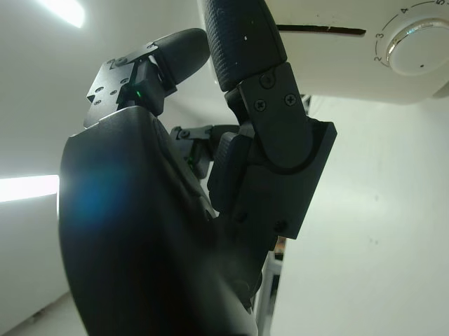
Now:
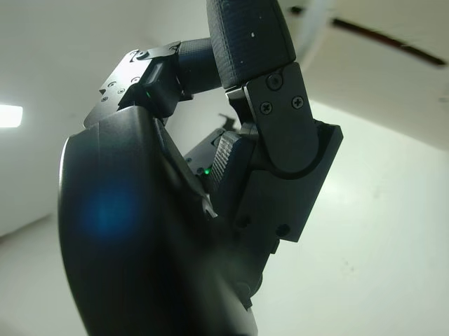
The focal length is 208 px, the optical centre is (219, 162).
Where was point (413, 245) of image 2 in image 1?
[422, 197]
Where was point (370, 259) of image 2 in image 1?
[393, 227]
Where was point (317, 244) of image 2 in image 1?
[347, 236]
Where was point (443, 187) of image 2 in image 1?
[430, 137]
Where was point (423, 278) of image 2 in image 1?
[437, 221]
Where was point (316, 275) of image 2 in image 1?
[352, 266]
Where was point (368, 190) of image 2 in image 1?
[377, 167]
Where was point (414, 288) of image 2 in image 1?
[433, 234]
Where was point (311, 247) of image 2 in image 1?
[343, 242]
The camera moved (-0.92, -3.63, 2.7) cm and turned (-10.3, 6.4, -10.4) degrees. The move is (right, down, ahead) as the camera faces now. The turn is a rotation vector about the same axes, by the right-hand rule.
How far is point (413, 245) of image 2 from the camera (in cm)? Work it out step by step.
In image 1: (422, 197)
Lens distortion: small
Without the rotation = (422, 197) rotated by (10.3, -6.4, 10.4) degrees = (372, 188)
Disparity in y = 188 − 245 = -57 px
Pixels from centre = 188 − 162 = 26 px
Depth = (focal length × move down − pixels from centre × move ahead) / disparity = (208 × (-3.63) − 26 × 2.7) / (-57) = (-755.04 − 70.2) / (-57) = -825.24 / (-57) = 14.5 cm
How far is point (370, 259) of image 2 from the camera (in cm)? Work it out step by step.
In image 1: (393, 227)
Lens distortion: small
Without the rotation = (393, 227) rotated by (10.3, -6.4, 10.4) degrees = (341, 209)
Disparity in y = 209 − 259 = -50 px
Pixels from centre = 209 − 162 = 47 px
Depth = (focal length × move down − pixels from centre × move ahead) / disparity = (208 × (-3.63) − 47 × 2.7) / (-50) = (-755.04 − 126.9) / (-50) = -881.94 / (-50) = 17.6 cm
